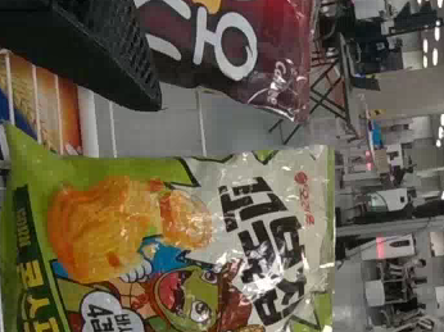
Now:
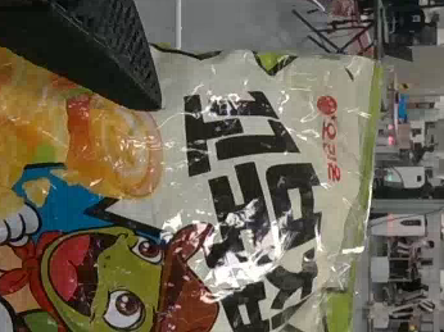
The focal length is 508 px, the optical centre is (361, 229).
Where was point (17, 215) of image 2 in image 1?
[140, 265]
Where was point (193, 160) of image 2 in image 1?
[228, 223]
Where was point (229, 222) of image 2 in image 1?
[252, 256]
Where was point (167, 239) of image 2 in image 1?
[219, 269]
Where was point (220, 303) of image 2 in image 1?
[252, 303]
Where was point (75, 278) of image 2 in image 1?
[172, 296]
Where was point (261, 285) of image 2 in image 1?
[274, 291]
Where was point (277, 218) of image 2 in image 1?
[279, 250]
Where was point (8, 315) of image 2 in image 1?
[140, 320]
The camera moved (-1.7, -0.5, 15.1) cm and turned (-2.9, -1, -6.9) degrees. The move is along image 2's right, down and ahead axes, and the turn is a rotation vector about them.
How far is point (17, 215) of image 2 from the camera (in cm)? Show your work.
Same point in image 1: (140, 265)
Lens distortion: too large to triangulate
Depth ≈ 17.2 cm
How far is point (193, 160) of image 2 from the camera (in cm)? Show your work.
Same point in image 1: (228, 223)
Lens distortion: small
Corrected for the turn = (228, 223) rotated by (2.9, 1, 6.9) degrees = (240, 182)
Shift in x = 240 - 193 = 47 px
Pixels from centre = 240 - 361 = -121 px
Depth = (focal length × move right - pixels from centre × move ahead) / shift = (508 × (-1.7) - (-121) × 15.1) / 47 = (-863.6 - (-1827.1)) / 47 = 963.5 / 47 = 20.5 cm
